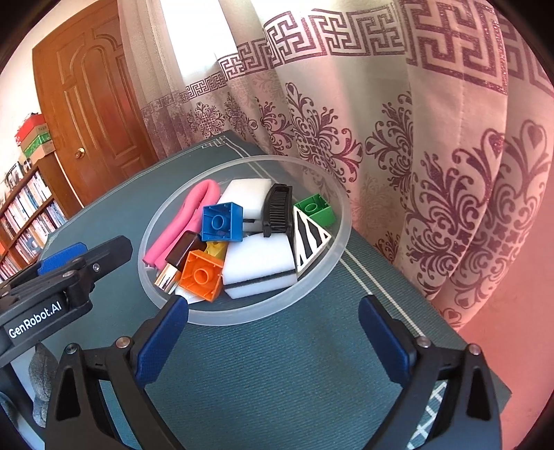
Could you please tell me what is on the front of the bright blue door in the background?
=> The door is actually brown rather than bright blue, and it has raised panels on its front.
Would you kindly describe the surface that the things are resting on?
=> They are on a table covered with a dark blue-green cloth with pale stripes.
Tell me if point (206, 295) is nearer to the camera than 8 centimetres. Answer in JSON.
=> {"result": false}
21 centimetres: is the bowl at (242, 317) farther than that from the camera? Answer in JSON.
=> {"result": false}
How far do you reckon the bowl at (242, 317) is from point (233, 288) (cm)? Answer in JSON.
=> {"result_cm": 3.1}
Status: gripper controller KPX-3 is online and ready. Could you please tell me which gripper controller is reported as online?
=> The gripper controller reported as online is KPX-3.
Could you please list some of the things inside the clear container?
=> Pink bent tube, toy bricks, white sponge-like blocks, black ridged item.
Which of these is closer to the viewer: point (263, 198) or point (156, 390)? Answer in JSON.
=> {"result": "point (156, 390)"}
